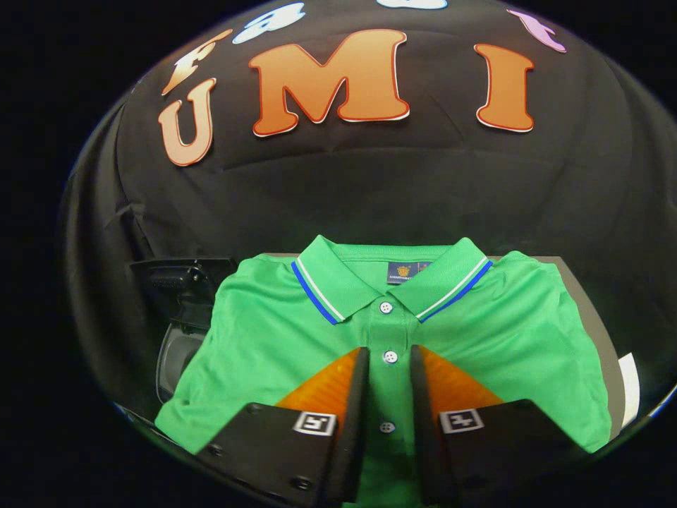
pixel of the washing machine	washing machine not visible
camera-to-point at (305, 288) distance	186 mm
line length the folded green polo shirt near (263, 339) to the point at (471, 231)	649 mm
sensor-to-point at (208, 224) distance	779 mm
